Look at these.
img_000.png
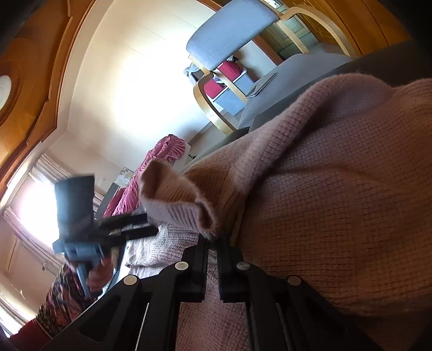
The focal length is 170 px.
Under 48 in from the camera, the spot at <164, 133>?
No.
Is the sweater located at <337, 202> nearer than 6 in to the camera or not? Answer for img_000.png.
Yes.
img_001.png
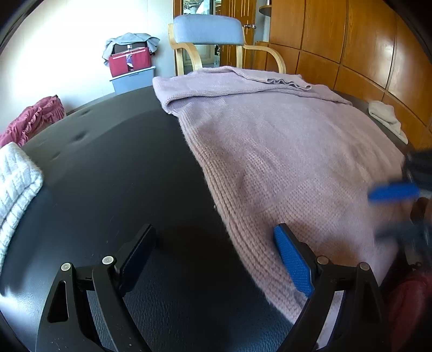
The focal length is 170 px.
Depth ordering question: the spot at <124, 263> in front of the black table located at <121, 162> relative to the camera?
Yes.
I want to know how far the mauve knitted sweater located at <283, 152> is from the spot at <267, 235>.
4.1 in.
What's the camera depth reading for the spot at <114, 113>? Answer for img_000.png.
96.5 in.
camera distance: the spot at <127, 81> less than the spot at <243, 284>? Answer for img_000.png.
No.
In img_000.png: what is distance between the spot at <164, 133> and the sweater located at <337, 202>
117.3 in.
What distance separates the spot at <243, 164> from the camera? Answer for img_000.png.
5.4 in.
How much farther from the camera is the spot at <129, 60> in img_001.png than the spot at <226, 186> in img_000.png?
48.2 in.
